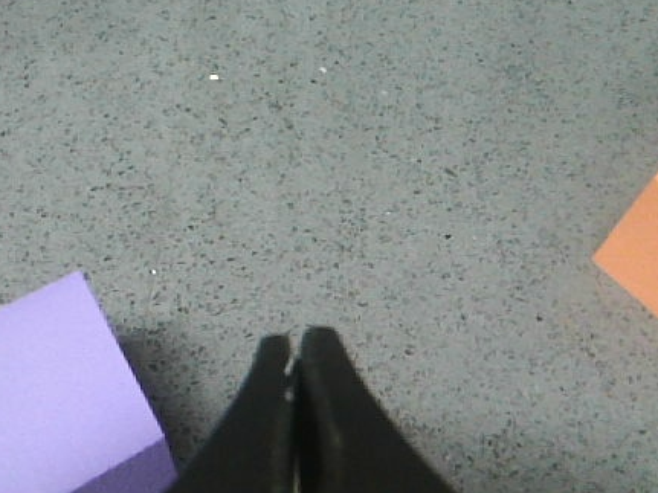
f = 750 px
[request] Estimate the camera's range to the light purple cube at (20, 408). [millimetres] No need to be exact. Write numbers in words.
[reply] two hundred twelve millimetres
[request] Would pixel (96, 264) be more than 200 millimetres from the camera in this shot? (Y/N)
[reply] Y
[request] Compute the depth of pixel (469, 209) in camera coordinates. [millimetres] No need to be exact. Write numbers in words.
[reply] three hundred twenty-eight millimetres
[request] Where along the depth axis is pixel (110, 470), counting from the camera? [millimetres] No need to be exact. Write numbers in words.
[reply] two hundred eight millimetres
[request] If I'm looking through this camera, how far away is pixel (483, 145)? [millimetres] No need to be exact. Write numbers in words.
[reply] three hundred forty-six millimetres
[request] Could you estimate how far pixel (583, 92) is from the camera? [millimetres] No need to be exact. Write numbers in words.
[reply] three hundred sixty-eight millimetres
